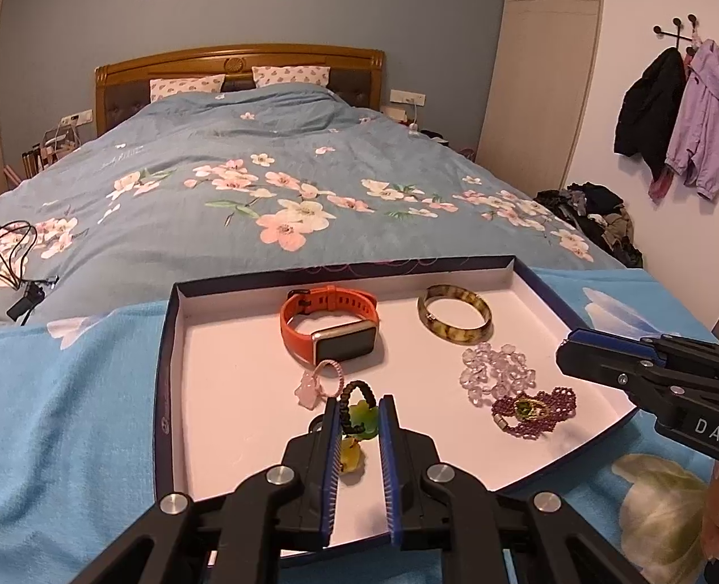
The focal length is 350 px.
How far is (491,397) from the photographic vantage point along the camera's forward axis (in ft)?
0.686

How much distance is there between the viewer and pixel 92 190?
0.651 metres

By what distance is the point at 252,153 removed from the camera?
0.803m

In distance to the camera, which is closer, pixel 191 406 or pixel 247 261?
pixel 191 406

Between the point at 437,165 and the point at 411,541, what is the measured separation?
1114 mm

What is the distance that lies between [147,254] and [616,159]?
1.953m

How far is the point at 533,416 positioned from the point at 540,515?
0.159m

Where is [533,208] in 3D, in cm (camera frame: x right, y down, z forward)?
(47.2, -23.6, 85.5)

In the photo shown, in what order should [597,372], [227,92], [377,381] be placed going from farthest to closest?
[227,92] → [377,381] → [597,372]

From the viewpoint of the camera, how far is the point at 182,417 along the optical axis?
0.561 ft

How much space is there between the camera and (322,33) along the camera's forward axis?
1722 mm

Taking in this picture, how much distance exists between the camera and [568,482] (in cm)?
15.9

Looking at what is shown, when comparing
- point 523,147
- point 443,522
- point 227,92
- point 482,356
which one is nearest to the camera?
point 443,522

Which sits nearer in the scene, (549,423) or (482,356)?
(549,423)

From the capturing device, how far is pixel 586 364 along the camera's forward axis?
144 millimetres

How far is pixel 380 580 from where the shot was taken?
4.52 inches

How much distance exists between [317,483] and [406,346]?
6.69 inches

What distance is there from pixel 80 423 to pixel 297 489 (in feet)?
0.563

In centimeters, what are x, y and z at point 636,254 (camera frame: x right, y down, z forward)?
(129.2, -20.3, 124.6)

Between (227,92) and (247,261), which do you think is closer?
(247,261)

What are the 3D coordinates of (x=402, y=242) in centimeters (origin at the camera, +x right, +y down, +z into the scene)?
(6.3, -7.3, 51.0)

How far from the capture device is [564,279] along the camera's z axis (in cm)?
34.8

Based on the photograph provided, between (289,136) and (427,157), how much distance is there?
498 millimetres
